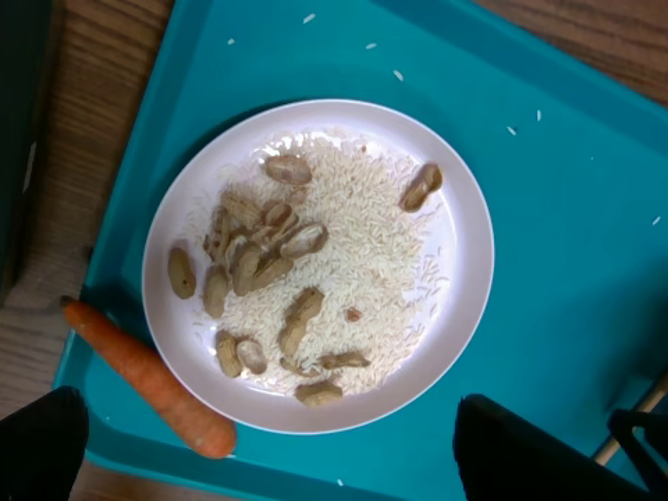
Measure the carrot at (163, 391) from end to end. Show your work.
True span ≈ 12.4 cm
Edges: (61, 299), (230, 452)
Apparent span = √((230 − 61)² + (452 − 299)²) = 228 px
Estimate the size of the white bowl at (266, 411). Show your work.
True span ≈ 18.4 cm
Edges: (144, 267), (491, 267)
Apparent span = 491 − 144 = 347 px
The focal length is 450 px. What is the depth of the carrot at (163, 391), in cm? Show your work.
Depth = focal length × true span ÷ apparent span = 450 × 12.4 ÷ 228 = 24.5 cm
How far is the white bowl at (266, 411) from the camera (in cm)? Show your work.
Depth = focal length × true span ÷ apparent span = 450 × 18.4 ÷ 347 = 23.9 cm
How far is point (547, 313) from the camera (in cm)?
28.3
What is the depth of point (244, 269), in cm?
22.9
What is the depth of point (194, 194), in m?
0.224
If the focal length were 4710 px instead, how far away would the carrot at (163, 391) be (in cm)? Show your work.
Depth = focal length × true span ÷ apparent span = 4710 × 12.4 ÷ 228 = 256.2 cm
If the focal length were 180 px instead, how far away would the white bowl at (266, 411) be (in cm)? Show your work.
Depth = focal length × true span ÷ apparent span = 180 × 18.4 ÷ 347 = 9.5 cm
